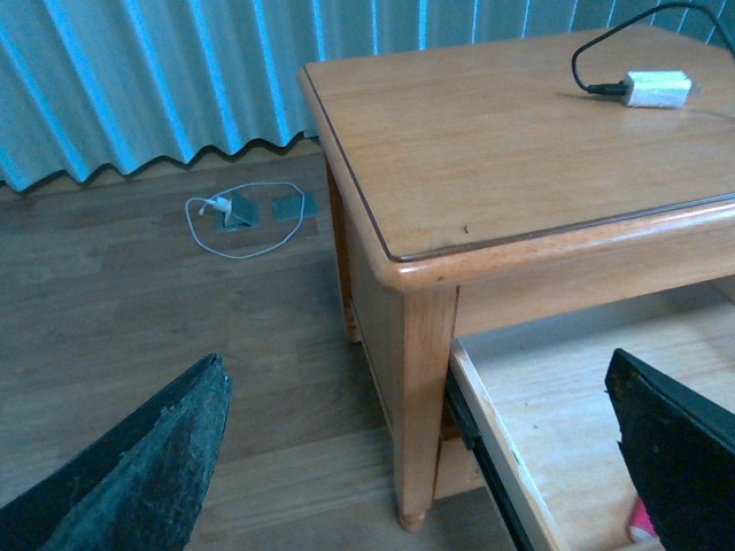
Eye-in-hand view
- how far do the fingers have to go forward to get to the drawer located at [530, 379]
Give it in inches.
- The drawer located at [530, 379] is 10.2 inches ahead.
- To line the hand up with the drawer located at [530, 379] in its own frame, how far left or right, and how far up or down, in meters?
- Move 0.149 meters to the right and 0.234 meters down.
